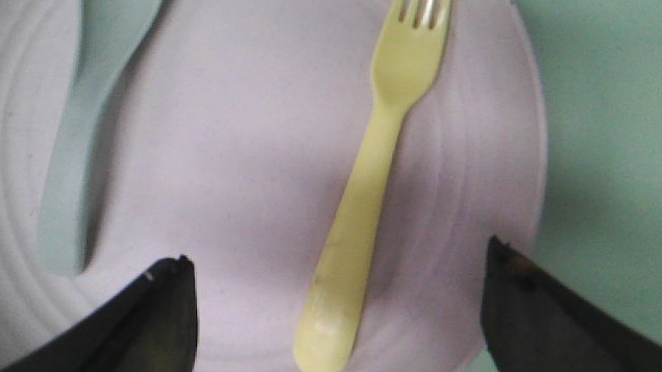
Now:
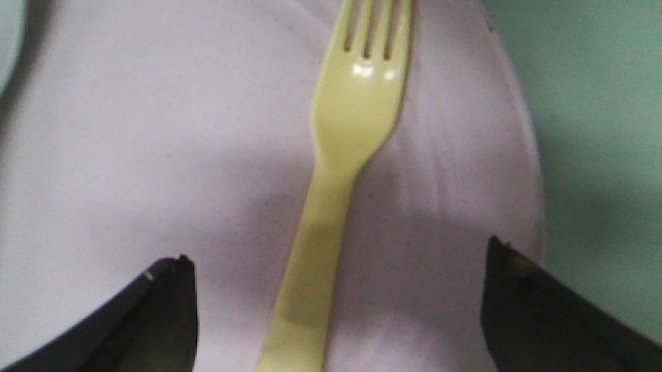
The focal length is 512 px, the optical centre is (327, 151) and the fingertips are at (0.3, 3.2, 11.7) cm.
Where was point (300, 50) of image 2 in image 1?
[364, 21]
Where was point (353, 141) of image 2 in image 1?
[403, 86]
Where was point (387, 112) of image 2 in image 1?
[430, 65]
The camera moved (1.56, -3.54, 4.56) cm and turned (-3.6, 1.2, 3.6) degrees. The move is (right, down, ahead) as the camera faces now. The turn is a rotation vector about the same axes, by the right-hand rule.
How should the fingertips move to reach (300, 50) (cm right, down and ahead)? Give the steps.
Same point in image 1: (364, 21)
Lens distortion: small
Without the rotation = (364, 21) rotated by (3.6, -1.2, -3.6) degrees = (344, -15)
Disparity in y = -15 - 50 = -65 px
Pixels from centre = -15 - 151 = -166 px
Depth = (focal length · move down - pixels from centre · move ahead) / disparity = (512 · (-3.54) - (-166) · 4.56) / (-65) = (-1812.48 - (-756.96)) / (-65) = -1055.52 / (-65) = 16.2 cm
Right of the camera = (x - centre x) · depth / focal length = (300 - 327) · 16.2 / 512 = -0.9 cm
Down from the camera = (y - centre y) · depth / focal length = (50 - 151) · 16.2 / 512 = -3.2 cm
Offset = (right, down, depth) - fingertips = (-0.9, -3.2, 16.2) - (0.3, 3.2, 11.7) = (-1.2, -6.4, 4.5) cm
Between the fingers? no
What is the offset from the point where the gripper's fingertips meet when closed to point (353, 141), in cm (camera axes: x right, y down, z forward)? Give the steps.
Same point in image 1: (403, 86)
Lens distortion: small
Without the rotation = (403, 86) rotated by (3.6, -1.2, -3.6) degrees = (388, 49)
Disparity in y = 49 - 141 = -92 px
Pixels from centre = 49 - 151 = -102 px
Depth = (focal length · move down - pixels from centre · move ahead) / disparity = (512 · (-3.54) - (-102) · 4.56) / (-92) = (-1812.48 - (-465.12)) / (-92) = -1347.36 / (-92) = 14.6 cm
Right of the camera = (x - centre x) · depth / focal length = (353 - 327) · 14.6 / 512 = 0.7 cm
Down from the camera = (y - centre y) · depth / focal length = (141 - 151) · 14.6 / 512 = -0.3 cm
Offset = (right, down, depth) - fingertips = (0.7, -0.3, 14.6) - (0.3, 3.2, 11.7) = (0.4, -3.5, 2.9) cm
Between the fingers? no
